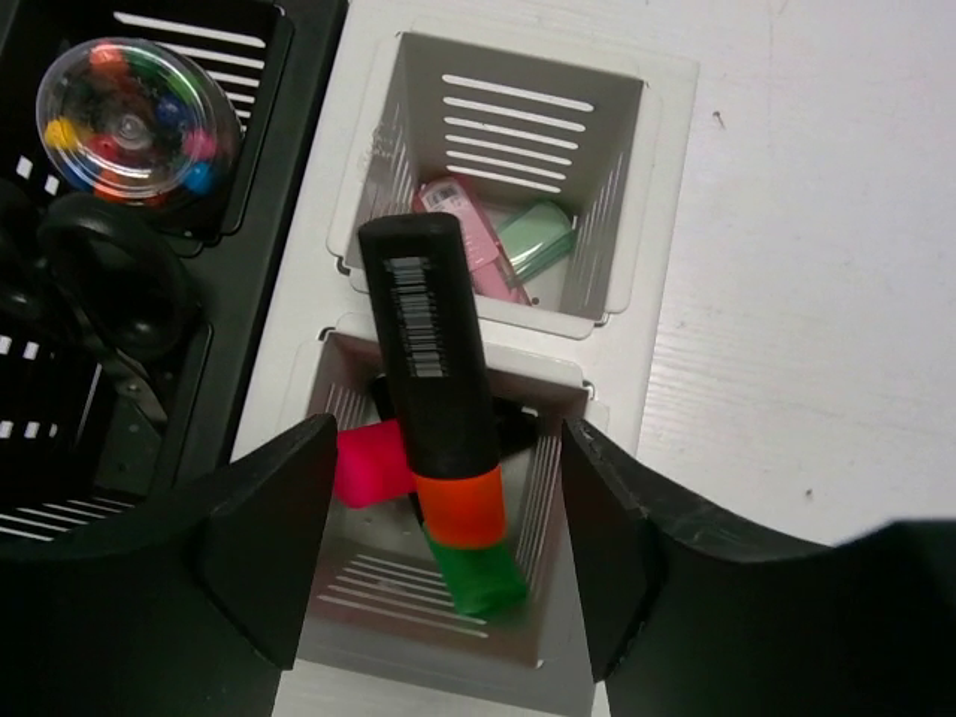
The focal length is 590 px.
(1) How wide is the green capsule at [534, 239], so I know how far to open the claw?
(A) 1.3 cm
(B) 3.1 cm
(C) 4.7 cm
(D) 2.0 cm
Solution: (B)
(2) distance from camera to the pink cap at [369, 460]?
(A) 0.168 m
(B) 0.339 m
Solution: (A)
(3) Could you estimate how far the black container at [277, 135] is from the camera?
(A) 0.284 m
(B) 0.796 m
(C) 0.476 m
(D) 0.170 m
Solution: (D)
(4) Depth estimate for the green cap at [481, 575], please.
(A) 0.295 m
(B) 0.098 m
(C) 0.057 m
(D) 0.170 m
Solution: (D)
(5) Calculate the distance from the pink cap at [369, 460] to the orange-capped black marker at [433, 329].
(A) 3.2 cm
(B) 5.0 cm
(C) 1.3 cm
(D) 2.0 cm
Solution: (B)
